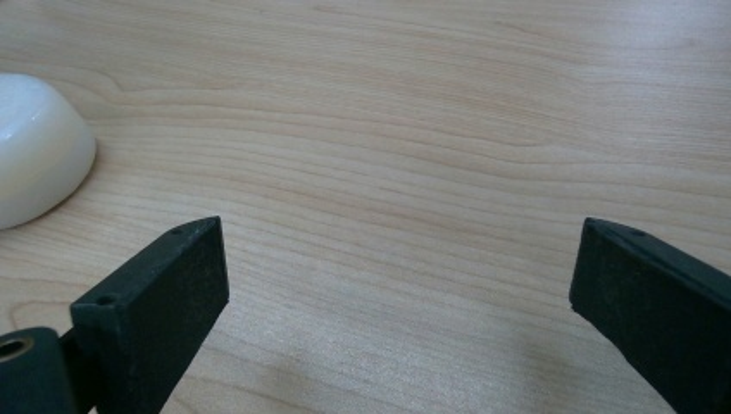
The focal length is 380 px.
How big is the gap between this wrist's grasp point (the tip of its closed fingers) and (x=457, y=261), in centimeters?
3.1

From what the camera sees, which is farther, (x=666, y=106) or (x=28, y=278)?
(x=666, y=106)

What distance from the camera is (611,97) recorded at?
16.9cm

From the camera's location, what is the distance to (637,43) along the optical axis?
0.627ft

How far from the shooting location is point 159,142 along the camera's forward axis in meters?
0.180

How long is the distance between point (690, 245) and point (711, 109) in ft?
0.249

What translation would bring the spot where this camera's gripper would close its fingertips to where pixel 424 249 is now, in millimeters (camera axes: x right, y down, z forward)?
(12, 8, 20)

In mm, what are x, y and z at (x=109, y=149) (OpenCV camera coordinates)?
(-124, -28, 180)

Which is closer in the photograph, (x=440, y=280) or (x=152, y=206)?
(x=440, y=280)

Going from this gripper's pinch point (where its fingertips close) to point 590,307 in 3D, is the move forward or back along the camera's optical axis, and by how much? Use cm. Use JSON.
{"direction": "back", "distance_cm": 2.5}

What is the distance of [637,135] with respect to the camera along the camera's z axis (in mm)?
154

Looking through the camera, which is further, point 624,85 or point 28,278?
point 624,85

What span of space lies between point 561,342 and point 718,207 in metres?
0.080

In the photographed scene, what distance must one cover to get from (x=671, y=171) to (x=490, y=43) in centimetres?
10.8

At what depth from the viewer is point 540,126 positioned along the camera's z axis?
0.162 m

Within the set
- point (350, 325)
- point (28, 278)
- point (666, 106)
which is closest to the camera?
point (350, 325)

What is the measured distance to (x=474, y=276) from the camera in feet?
0.409

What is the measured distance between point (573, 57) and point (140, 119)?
0.733 ft

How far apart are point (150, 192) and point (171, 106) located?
0.060m

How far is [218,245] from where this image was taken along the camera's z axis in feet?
0.255

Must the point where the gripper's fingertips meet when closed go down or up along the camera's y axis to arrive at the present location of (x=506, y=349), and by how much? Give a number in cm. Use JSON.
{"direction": "down", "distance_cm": 3.6}

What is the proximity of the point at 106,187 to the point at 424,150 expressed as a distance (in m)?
0.141

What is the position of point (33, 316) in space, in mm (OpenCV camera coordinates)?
(-116, 38, 130)

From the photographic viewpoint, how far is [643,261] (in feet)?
0.238

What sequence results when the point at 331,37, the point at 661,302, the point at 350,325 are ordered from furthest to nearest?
the point at 331,37, the point at 350,325, the point at 661,302

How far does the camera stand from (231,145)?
0.173 m

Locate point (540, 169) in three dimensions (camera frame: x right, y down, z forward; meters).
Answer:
(0.070, -0.015, 0.148)
